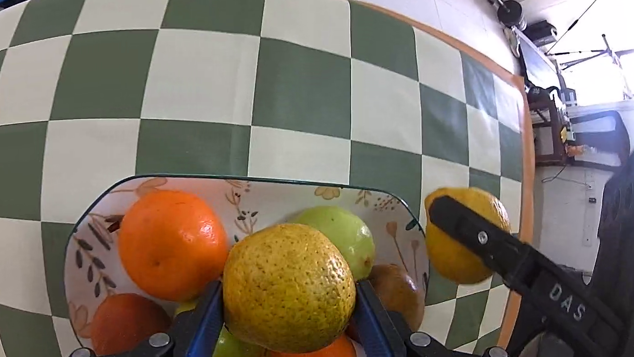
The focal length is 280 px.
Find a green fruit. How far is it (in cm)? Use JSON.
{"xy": [343, 228], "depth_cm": 14.7}
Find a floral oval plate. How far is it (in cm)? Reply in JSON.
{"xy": [247, 205], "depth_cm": 17.5}
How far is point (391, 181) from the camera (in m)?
0.23
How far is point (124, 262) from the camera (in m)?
0.13
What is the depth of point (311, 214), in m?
0.16
